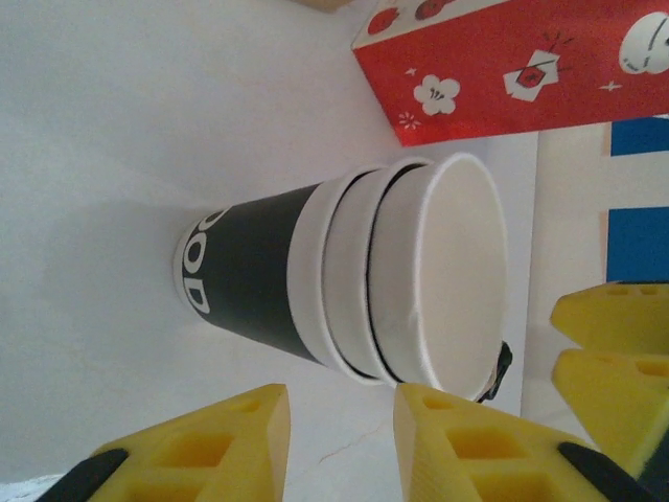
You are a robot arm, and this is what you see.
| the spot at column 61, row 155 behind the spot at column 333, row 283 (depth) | 46 mm. |
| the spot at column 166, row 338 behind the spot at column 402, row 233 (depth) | 93 mm. |
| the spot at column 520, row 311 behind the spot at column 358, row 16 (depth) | 404 mm. |
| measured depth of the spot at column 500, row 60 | 291 mm. |
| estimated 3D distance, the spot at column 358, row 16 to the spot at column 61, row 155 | 263 mm. |
